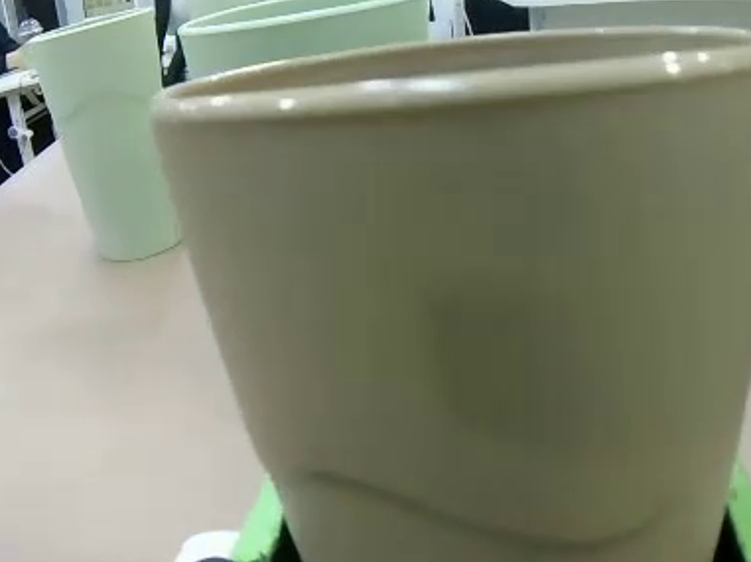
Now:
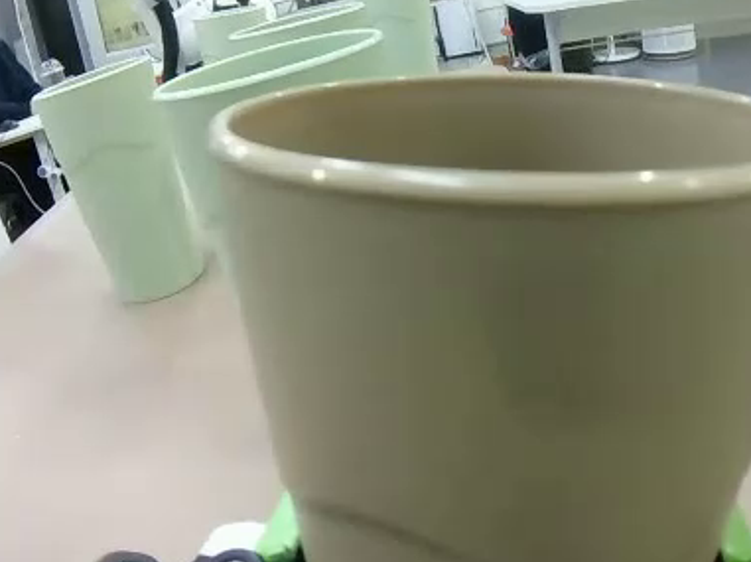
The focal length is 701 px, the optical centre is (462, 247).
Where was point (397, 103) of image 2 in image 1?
moved
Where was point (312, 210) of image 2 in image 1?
moved
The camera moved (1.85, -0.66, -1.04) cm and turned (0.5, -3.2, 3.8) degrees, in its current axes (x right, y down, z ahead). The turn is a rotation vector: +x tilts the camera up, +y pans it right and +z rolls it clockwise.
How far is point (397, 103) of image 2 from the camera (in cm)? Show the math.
In image 1: it moved, so can't triangulate
Estimated depth ~ 11.6 cm
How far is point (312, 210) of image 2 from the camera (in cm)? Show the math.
In image 1: it moved, so can't triangulate
Estimated depth ~ 6.0 cm
